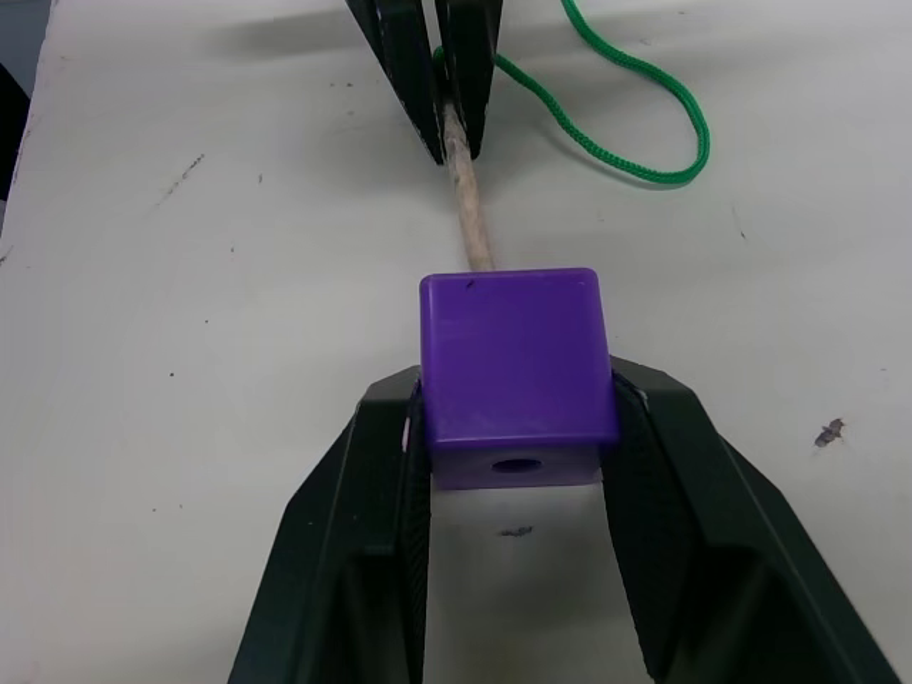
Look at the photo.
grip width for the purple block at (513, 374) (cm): 3
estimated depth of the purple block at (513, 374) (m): 0.08
